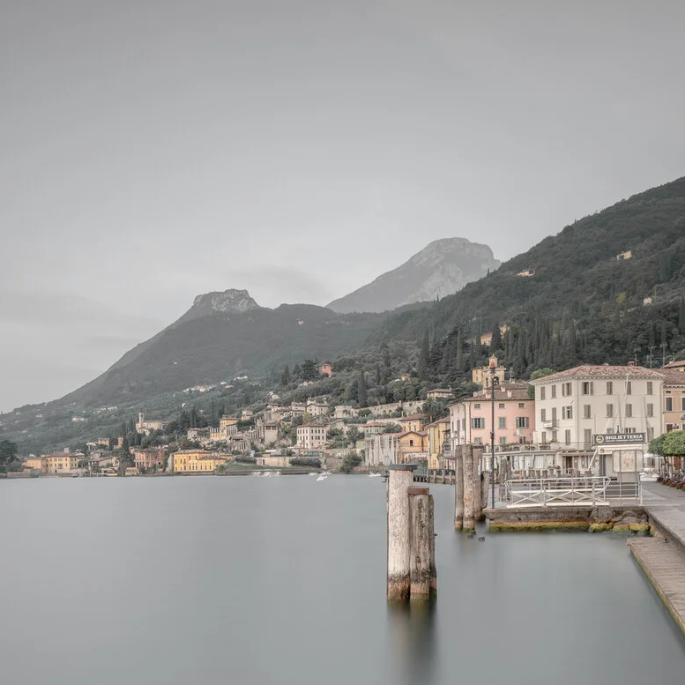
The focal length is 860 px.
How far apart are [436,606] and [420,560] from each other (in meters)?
2.45

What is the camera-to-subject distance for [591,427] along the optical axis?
217 ft

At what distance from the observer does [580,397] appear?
6649cm

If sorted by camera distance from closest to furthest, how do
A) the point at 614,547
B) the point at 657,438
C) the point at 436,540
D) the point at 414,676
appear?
the point at 414,676 < the point at 614,547 < the point at 436,540 < the point at 657,438

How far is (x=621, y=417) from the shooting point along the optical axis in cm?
6568

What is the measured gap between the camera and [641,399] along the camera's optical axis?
66.4 m

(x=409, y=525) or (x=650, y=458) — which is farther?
(x=650, y=458)

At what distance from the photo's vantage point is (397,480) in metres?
18.2

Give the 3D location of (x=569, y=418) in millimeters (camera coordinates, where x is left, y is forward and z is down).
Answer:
(-18057, 67267, 6023)

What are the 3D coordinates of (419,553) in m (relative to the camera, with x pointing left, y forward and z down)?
(-1.73, 19.05, 4.74)

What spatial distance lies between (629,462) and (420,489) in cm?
4855

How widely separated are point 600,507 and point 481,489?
783 cm

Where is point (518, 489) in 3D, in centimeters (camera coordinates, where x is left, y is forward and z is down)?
(-1025, 4901, 854)

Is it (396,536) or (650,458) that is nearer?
(396,536)

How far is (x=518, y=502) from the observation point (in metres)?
36.3

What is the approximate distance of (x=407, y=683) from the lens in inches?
614

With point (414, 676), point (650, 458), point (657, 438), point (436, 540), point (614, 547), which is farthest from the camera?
point (650, 458)

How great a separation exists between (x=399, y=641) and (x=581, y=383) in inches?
2026

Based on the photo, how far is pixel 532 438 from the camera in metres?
78.6

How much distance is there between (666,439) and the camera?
5250cm

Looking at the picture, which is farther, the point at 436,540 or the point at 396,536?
the point at 436,540

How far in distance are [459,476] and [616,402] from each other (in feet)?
107

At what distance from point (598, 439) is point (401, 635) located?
24605 millimetres
